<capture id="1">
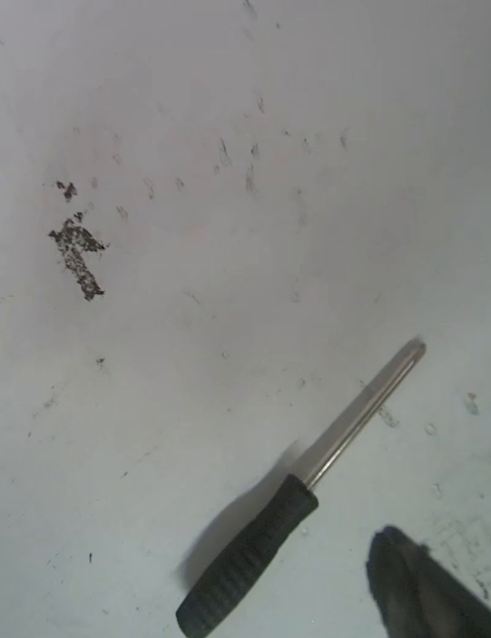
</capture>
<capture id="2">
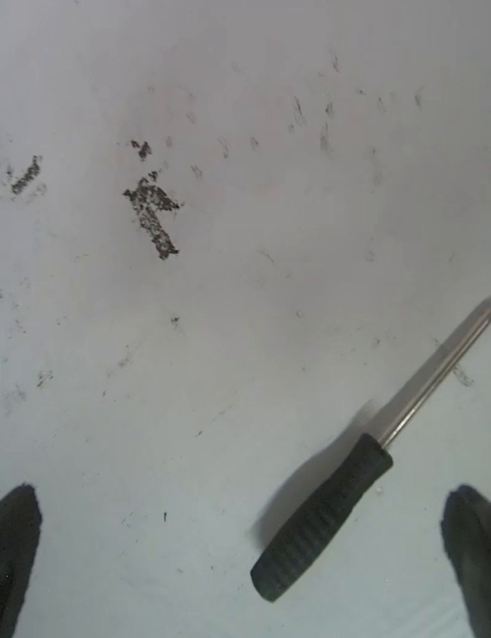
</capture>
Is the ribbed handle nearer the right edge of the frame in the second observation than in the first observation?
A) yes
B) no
A) yes
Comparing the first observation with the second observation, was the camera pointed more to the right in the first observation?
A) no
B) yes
B) yes
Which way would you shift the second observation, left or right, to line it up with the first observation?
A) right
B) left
B) left
